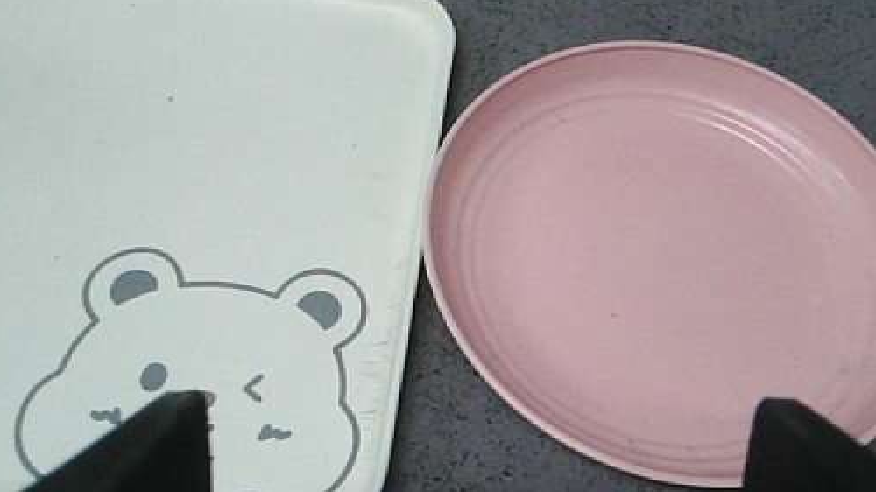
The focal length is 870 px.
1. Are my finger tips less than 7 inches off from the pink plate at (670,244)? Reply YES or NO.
NO.
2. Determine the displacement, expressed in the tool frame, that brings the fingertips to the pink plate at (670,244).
3.1 inches right, 2.3 inches down, 9.2 inches forward.
